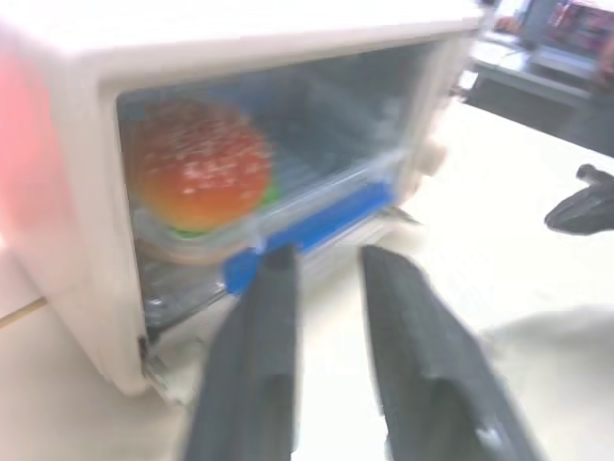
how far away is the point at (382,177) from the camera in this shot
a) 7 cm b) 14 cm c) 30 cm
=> c) 30 cm
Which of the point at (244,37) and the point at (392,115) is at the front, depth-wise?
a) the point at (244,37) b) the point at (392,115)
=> a) the point at (244,37)
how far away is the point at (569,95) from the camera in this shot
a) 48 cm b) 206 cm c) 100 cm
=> c) 100 cm
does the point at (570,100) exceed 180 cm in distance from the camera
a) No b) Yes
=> a) No
